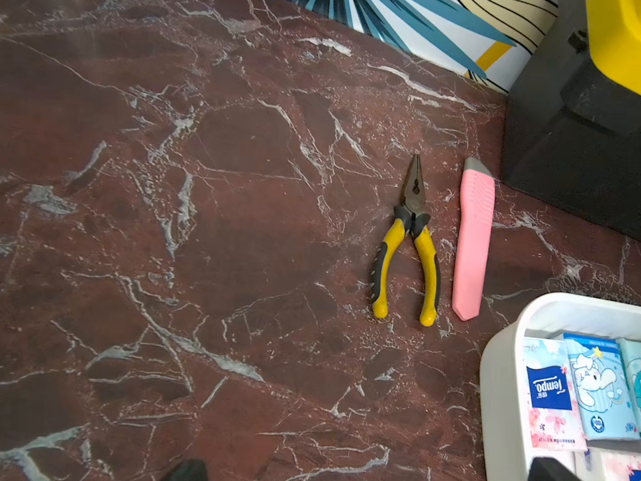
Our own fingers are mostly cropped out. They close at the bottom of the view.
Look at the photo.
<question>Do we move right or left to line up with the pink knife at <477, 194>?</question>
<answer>right</answer>
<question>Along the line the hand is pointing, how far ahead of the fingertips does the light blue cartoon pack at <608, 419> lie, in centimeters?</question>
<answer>12.0 cm</answer>
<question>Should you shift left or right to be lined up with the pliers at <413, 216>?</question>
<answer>right</answer>
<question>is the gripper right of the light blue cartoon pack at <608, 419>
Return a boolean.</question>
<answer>false</answer>
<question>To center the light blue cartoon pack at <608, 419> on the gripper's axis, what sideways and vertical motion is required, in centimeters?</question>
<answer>right by 18.0 cm, down by 11.3 cm</answer>
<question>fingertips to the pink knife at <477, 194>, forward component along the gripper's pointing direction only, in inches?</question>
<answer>10.3 in</answer>
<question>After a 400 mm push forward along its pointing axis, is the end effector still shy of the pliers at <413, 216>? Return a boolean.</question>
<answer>false</answer>
